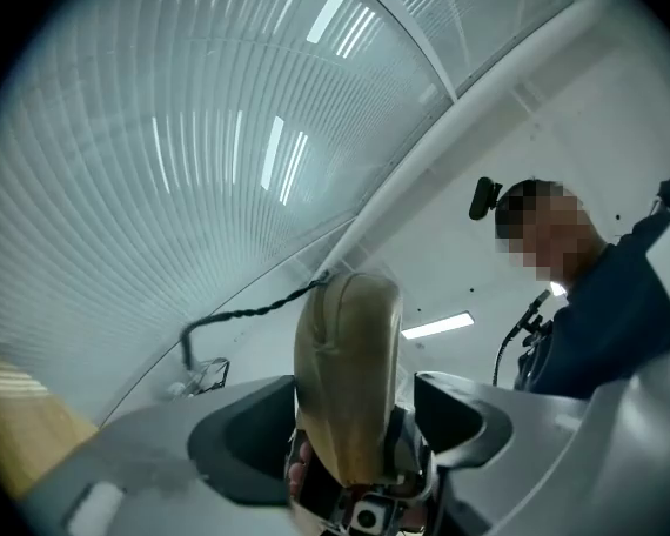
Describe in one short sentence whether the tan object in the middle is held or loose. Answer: The tan object is held between the gripper's jaws.
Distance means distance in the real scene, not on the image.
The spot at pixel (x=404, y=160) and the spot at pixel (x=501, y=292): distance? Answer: Estimated: 2.23 m.
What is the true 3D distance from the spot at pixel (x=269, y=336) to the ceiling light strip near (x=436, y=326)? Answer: Just about 2.62 m.
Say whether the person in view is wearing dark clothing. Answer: Yes, dark clothing.
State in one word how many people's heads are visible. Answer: One
